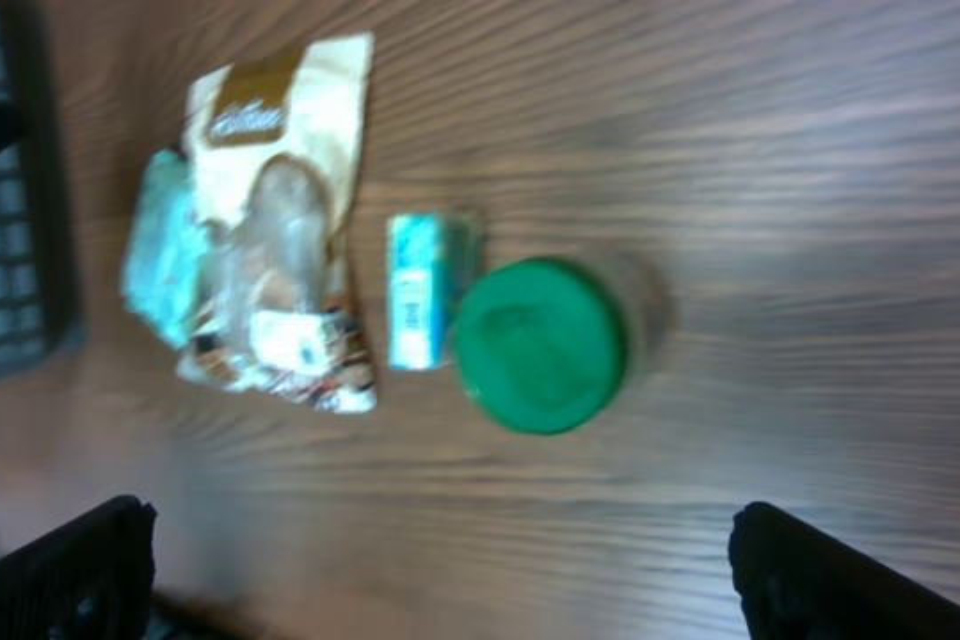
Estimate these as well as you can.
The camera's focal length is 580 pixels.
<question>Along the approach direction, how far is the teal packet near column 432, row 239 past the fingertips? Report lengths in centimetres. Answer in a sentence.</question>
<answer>The along-axis distance from the fingertips to the teal packet near column 432, row 239 works out to 18.7 centimetres.</answer>
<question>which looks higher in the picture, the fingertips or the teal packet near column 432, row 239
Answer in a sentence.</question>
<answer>The teal packet near column 432, row 239 is higher in the picture.</answer>
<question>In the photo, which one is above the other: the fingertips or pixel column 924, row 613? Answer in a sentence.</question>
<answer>In the photo, the fingertips are above pixel column 924, row 613.</answer>
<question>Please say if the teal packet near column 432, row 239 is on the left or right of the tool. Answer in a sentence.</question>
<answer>To center on the teal packet near column 432, row 239, the arm must translate left.</answer>
